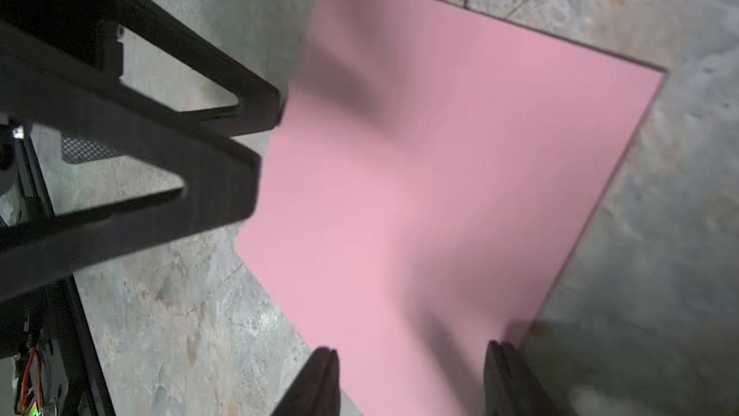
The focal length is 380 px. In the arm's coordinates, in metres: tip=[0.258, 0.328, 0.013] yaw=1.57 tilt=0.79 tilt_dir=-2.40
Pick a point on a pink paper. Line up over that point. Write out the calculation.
Pink paper: pixel (454, 132)
Where the gripper would land: (431, 364)
Gap right in the picture ≈ 0.008 m
Gap up in the picture ≈ 0.059 m
Picture right, in the arm's axes = (cos(yaw), sin(yaw)) = (cos(1.57), sin(1.57)) = (0.001, 1.000)
Picture up, in the arm's axes = (-sin(yaw), cos(yaw)) = (-1.000, 0.001)
Move = gap right × picture right + gap up × picture up = 0.008 × (0.001, 1.000) + 0.059 × (-1.000, 0.001) = (-0.059, 0.008) m
Goal = tip + move = (0.258, 0.328) + (-0.059, 0.008) = (0.199, 0.336) m
Distance to move = √((-0.059)² + 0.008²) = 0.060 m
Lined up before the move (within 0.02 m)? 0.060 ≥ 0.02, so no
